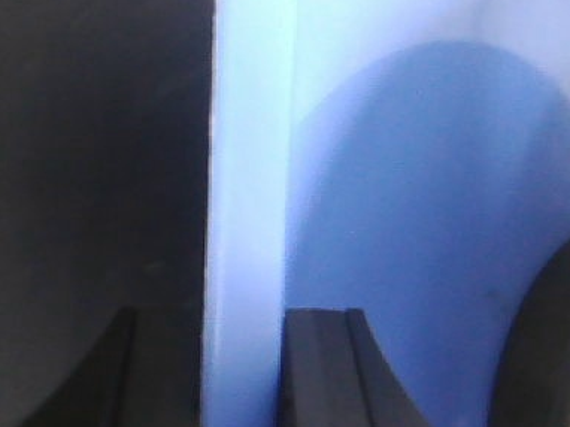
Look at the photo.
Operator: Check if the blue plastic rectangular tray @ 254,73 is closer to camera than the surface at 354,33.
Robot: Yes.
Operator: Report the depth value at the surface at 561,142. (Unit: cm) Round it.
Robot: Approximately 20cm.
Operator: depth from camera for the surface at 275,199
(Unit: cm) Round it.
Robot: Its depth is about 11cm.
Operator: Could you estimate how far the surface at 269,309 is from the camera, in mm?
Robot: Roughly 104mm.
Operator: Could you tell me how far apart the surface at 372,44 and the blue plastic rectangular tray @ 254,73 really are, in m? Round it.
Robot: Close to 0.07m.
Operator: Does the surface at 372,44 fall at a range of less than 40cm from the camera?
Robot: Yes.
